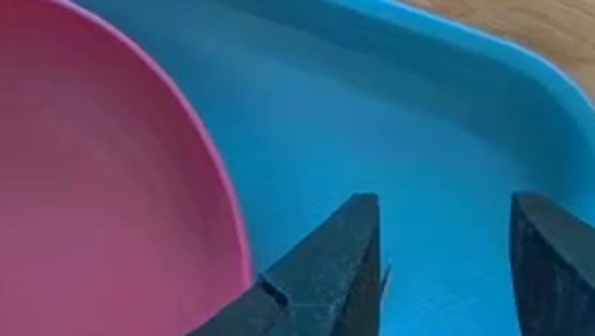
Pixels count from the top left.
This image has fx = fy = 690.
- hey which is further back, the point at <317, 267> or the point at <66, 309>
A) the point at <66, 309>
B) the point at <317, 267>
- A
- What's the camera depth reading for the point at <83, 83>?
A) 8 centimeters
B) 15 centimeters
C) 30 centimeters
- C
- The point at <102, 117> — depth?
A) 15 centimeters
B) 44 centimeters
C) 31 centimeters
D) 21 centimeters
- C
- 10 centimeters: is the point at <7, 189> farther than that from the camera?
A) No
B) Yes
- B
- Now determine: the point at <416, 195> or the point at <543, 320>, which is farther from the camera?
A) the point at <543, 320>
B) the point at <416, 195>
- B
